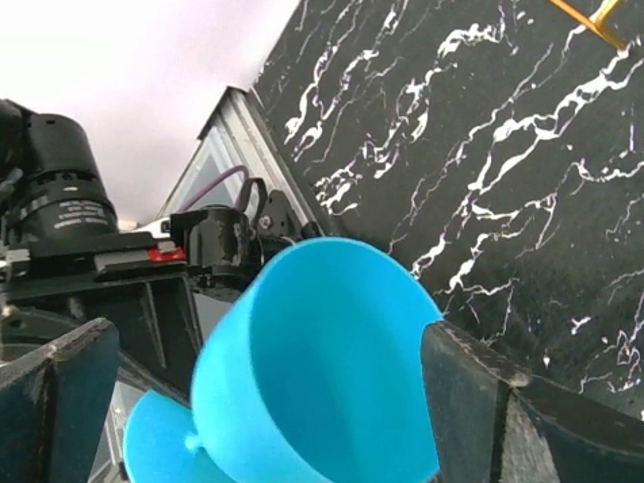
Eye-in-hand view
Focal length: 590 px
### Find the distance between the spot at (x=66, y=252) and the camera. Roughly is fine. Reply in plain English.
Around 30 centimetres.

### From where the camera stands, is the spot at (x=475, y=160) or the spot at (x=356, y=20) closer? Reply in plain English.
That would be the spot at (x=475, y=160).

### Camera-to-spot at (x=478, y=227) range? Roughly is fine. Reply in plain English.
Estimated at 47 centimetres.

